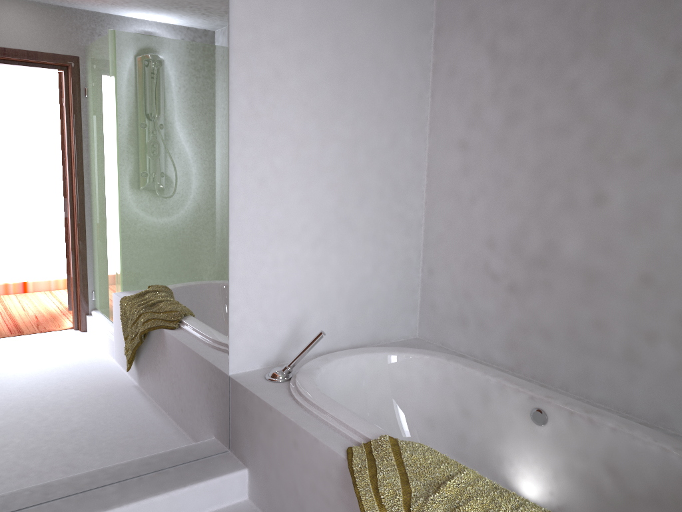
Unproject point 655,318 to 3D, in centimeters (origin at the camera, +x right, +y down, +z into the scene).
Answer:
(108, 21, 203)

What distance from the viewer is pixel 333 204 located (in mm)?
2590

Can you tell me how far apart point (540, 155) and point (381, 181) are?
0.72 m

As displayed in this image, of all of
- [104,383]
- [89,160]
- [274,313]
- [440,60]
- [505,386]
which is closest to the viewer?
[89,160]

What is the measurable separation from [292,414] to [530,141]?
1419mm

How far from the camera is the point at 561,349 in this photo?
2.34 meters

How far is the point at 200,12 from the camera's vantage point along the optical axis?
6.91 ft

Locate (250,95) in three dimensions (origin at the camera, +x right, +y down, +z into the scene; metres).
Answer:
(-0.35, -0.62, 2.29)

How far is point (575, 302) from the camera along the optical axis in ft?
7.45

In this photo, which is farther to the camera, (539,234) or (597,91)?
(539,234)

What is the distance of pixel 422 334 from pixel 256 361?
3.01 feet

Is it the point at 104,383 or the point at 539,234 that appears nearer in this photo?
the point at 104,383

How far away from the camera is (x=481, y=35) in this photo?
2552mm

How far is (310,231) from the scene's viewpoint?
2.54m

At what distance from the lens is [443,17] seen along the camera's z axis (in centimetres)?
272

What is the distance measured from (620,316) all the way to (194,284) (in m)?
1.57

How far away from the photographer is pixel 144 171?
2.07 m

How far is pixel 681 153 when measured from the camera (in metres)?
1.92

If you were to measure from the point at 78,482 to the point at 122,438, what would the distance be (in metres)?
0.20

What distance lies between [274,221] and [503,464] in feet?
4.37

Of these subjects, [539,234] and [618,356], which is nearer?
[618,356]

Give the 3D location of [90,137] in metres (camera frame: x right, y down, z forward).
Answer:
(-0.83, -0.39, 1.95)

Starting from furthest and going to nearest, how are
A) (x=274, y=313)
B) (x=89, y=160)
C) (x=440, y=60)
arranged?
(x=440, y=60), (x=274, y=313), (x=89, y=160)
